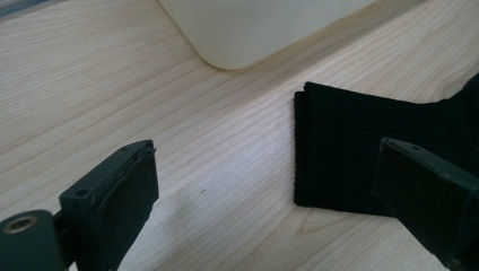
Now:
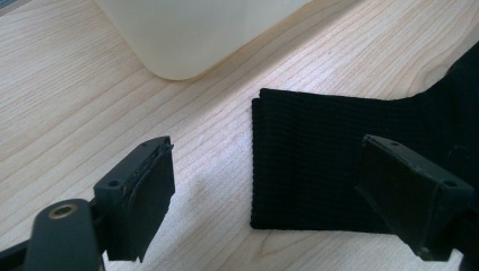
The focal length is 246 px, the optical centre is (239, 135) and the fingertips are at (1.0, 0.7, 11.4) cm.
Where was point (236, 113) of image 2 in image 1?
[279, 104]
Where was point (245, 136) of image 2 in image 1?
[287, 124]
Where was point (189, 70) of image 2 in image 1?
[240, 60]
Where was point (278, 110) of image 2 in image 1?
[323, 100]
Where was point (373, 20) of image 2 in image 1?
[398, 38]
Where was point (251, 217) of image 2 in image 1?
[294, 195]
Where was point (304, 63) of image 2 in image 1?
[338, 68]
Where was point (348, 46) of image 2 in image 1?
[377, 57]
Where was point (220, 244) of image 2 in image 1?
[264, 219]
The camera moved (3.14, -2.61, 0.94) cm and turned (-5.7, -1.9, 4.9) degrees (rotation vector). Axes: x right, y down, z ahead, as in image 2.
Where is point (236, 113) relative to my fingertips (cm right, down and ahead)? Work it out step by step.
In image 1: (279, 104)
Lens distortion: small
Without the rotation = (279, 104) rotated by (5.7, 1.9, -4.9) degrees = (284, 75)
Parallax in x = 284 - 236 = 48 px
Pixels from centre = 284 - 239 = 45 px
Depth = (focal length * move right - pixels from centre * move ahead) / parallax = (246 * 3.14 - 45 * 0.94) / 48 = (772.44 - 42.3) / 48 = 730.14 / 48 = 15.2 cm
Right of the camera = (x - centre x) * depth / focal length = (236 - 239) * 15.2 / 246 = -0.2 cm
Down from the camera = (y - centre y) * depth / focal length = (113 - 135) * 15.2 / 246 = -1.4 cm
Offset = (right, down, depth) - fingertips = (-0.2, -1.4, 15.2) - (1.0, 0.7, 11.4) = (-1.2, -2.1, 3.8) cm
Between the fingers? no
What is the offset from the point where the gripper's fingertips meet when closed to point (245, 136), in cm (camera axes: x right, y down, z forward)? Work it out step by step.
In image 1: (287, 124)
Lens distortion: small
Without the rotation = (287, 124) rotated by (5.7, 1.9, -4.9) degrees = (294, 95)
Parallax in x = 294 - 245 = 49 px
Pixels from centre = 294 - 239 = 55 px
Depth = (focal length * move right - pixels from centre * move ahead) / parallax = (246 * 3.14 - 55 * 0.94) / 49 = (772.44 - 51.7) / 49 = 720.74 / 49 = 14.7 cm
Right of the camera = (x - centre x) * depth / focal length = (245 - 239) * 14.7 / 246 = 0.4 cm
Down from the camera = (y - centre y) * depth / focal length = (136 - 135) * 14.7 / 246 = 0.1 cm
Offset = (right, down, depth) - fingertips = (0.4, 0.1, 14.7) - (1.0, 0.7, 11.4) = (-0.6, -0.6, 3.3) cm
Between the fingers? no
